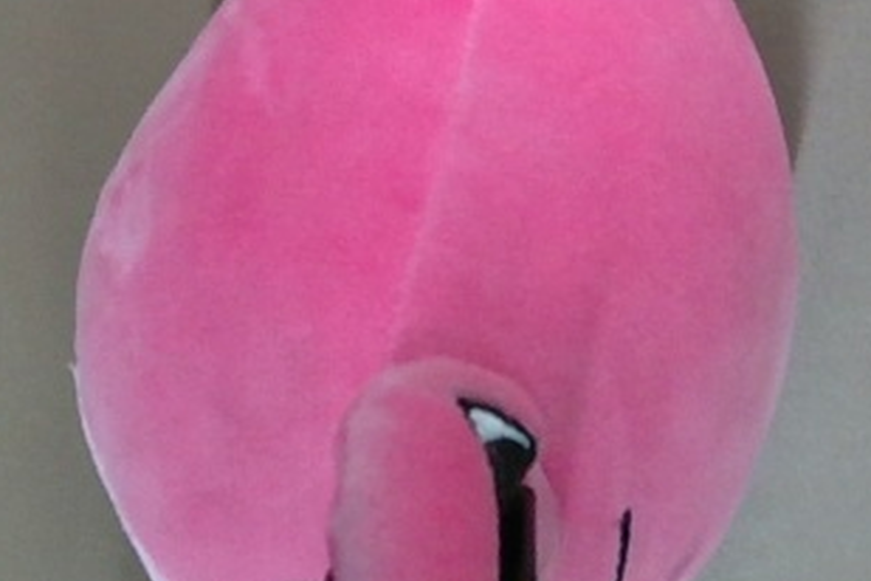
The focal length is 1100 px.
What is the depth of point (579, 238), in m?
0.165
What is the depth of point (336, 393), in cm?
15.7
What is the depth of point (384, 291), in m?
0.158
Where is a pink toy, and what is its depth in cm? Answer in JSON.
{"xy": [463, 156], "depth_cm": 16.4}
